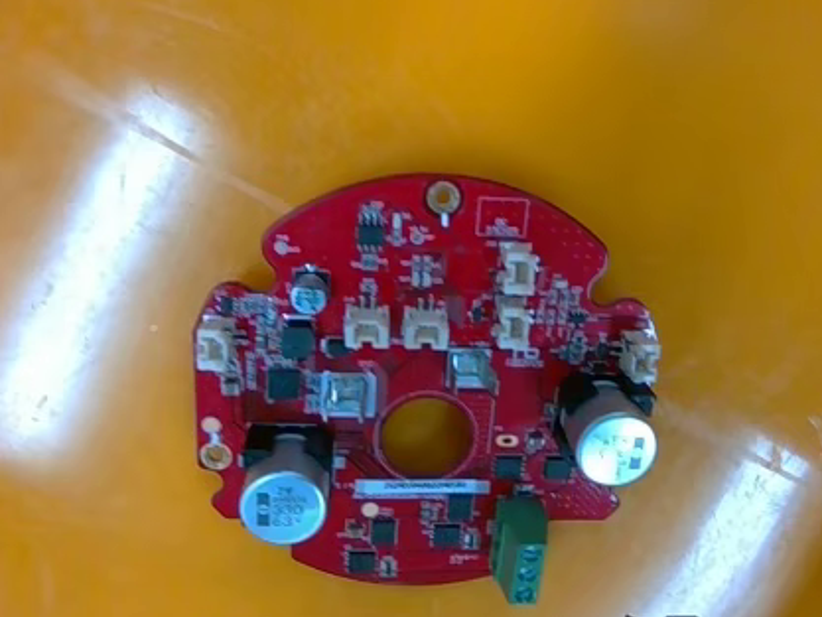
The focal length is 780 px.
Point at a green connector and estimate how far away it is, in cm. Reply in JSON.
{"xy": [521, 541], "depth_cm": 15.3}
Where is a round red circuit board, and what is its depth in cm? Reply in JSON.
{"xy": [493, 304], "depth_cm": 15.1}
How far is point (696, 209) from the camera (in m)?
0.16
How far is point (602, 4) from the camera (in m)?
0.15
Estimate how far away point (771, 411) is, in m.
0.17
